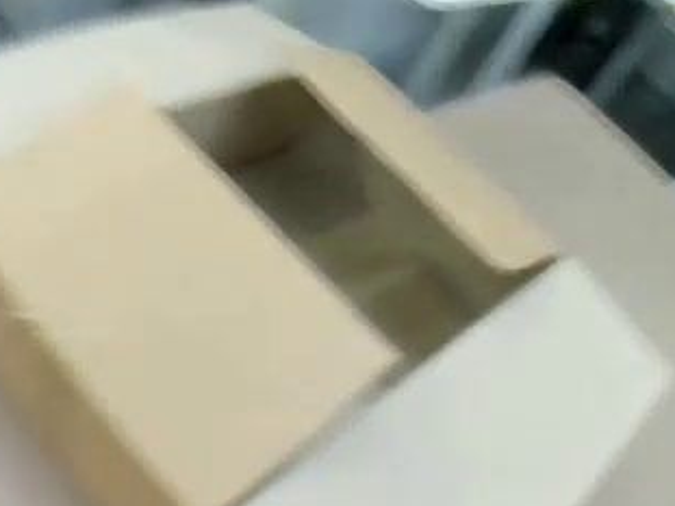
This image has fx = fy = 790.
Calculate the distance from the box @ [196, 324] to point [595, 231]. (Unit: centimetres) Roughly is fine. Use a full sentence.

Going straight from the box @ [196, 324] to point [595, 231] covers 52 cm.

I want to know how far point [198, 83] is from the camera. (Unit: centimetres) Roughly is fine. Use a full sentence.

Looking through the camera, point [198, 83] is about 58 cm away.

Taking depth into account, what's the distance between point [59, 129] and point [198, 83] (centimetres)? Roughly is fine. Use a full sentence.

Going straight from point [59, 129] to point [198, 83] covers 13 cm.

Tell me: the box @ [196, 324] or point [613, 98], which is nearer the camera? Use a full sentence.

Comparing the box @ [196, 324] and point [613, 98], the smaller distance from the camera belongs to the box @ [196, 324].

Where along the depth axis is point [294, 218], counting from the camera (centimetres)? Roughly is fine. Use a full sentence.

The distance between the lens and point [294, 218] is 65 cm.

